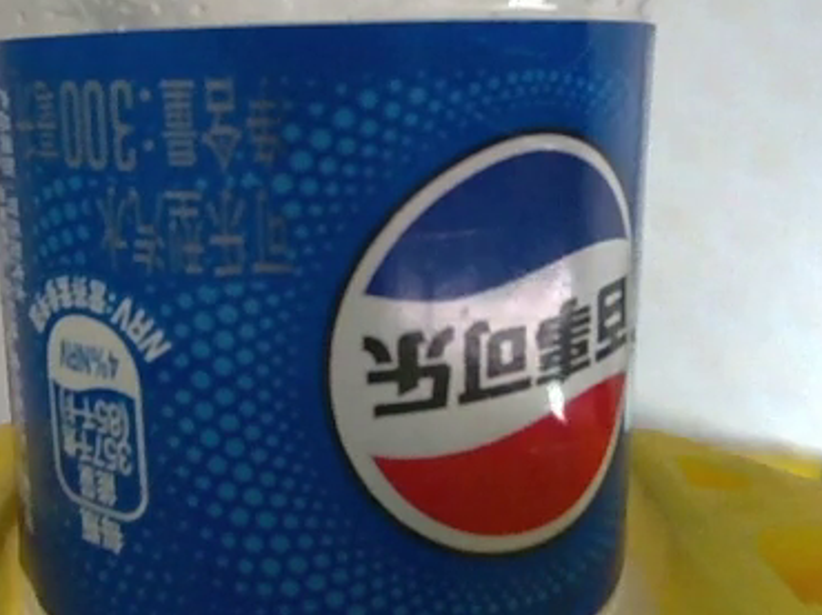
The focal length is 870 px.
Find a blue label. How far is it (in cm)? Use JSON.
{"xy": [318, 260], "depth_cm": 5.6}
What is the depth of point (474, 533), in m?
0.06
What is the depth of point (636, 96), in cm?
6.6
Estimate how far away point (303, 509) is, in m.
0.06
